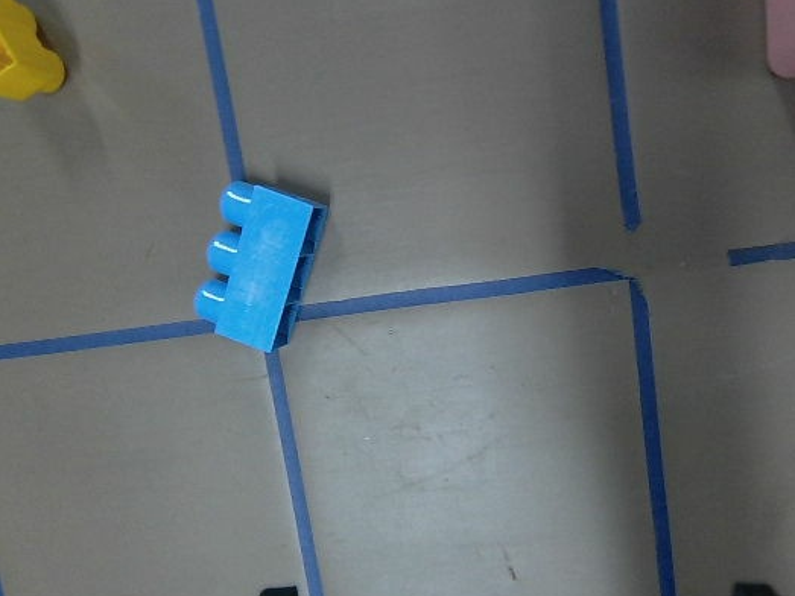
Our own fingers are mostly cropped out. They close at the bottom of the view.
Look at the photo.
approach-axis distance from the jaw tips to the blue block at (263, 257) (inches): 10.6
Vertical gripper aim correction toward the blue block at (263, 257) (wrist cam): up
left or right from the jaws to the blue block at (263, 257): left
